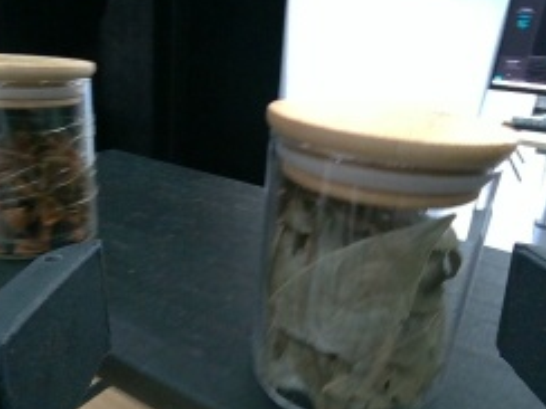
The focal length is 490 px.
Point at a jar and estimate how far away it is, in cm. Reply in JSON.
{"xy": [12, 99], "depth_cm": 20.0}
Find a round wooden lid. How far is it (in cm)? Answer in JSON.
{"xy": [386, 135], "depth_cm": 11.2}
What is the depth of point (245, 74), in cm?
156.8
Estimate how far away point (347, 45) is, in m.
1.703
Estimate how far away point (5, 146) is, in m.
0.206
